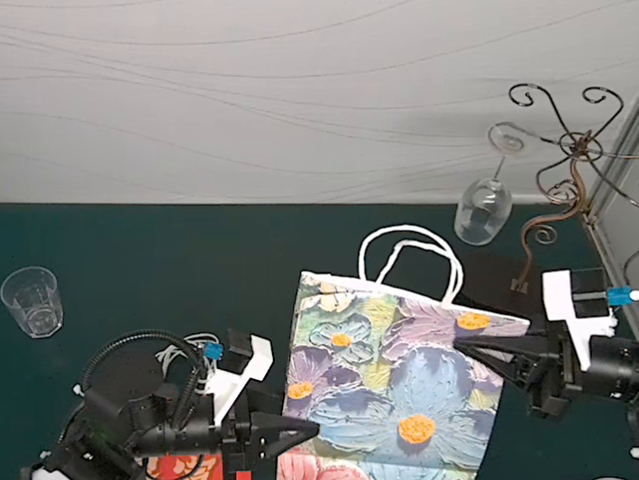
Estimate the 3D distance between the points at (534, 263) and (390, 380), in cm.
51.9
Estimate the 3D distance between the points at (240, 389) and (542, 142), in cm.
53.5
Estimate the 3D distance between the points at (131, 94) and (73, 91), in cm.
9.2
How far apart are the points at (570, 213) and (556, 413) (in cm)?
45.5
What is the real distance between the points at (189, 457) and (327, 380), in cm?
15.8
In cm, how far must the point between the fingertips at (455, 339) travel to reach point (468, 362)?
3.1
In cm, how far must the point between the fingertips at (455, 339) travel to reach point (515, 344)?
5.5
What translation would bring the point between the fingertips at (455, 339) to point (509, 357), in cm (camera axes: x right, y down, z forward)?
5.3, 1.8, 0.7
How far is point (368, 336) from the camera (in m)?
0.624
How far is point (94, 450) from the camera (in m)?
0.636
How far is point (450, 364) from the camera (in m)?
0.635
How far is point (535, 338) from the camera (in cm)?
58.1
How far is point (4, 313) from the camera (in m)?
1.022
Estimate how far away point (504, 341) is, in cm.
59.2
